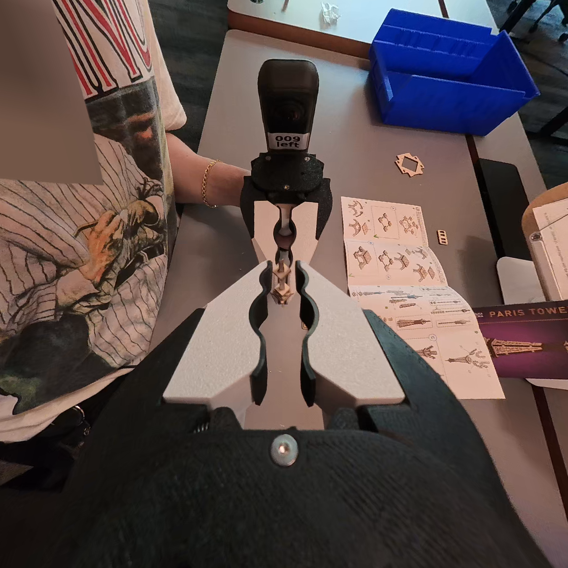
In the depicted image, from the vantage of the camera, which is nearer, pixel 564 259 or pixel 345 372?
pixel 345 372

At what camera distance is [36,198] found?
0.531ft

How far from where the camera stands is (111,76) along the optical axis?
184 millimetres

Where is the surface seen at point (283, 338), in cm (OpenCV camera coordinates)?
(0.0, 8.0, 34.6)

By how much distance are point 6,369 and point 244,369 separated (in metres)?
0.295

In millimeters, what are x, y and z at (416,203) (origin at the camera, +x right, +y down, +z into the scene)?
(260, -157, 469)

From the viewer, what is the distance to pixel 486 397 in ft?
0.973

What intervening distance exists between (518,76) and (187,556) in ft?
2.785

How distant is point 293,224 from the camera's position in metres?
0.226

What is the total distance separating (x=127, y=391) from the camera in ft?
0.211

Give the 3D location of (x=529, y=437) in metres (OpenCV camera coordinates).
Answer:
(0.361, 0.227, 0.351)

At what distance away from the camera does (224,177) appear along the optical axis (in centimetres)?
31.7

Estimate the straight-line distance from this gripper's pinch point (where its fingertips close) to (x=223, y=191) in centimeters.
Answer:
22.0

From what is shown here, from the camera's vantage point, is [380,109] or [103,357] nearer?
[103,357]

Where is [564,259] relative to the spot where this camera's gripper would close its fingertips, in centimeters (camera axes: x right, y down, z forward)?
(37.2, -1.8, 16.4)

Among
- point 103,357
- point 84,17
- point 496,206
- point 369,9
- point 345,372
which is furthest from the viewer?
point 369,9

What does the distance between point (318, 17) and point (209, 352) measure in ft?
2.832

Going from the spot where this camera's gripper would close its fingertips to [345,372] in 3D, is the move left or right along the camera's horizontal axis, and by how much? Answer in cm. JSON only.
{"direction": "right", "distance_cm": 1.8}

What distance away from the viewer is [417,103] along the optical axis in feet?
1.580

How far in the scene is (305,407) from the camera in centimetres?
32.1

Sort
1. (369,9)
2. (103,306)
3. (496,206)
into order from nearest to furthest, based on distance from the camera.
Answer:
(103,306) → (496,206) → (369,9)

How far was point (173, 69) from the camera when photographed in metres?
1.530

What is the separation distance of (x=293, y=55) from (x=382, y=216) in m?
0.459

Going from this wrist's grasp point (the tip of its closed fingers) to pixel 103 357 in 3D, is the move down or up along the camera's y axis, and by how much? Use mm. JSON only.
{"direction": "down", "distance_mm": 106}

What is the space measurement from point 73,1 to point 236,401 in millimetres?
259

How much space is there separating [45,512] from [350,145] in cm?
72.0

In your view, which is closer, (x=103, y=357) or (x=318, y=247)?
(x=103, y=357)
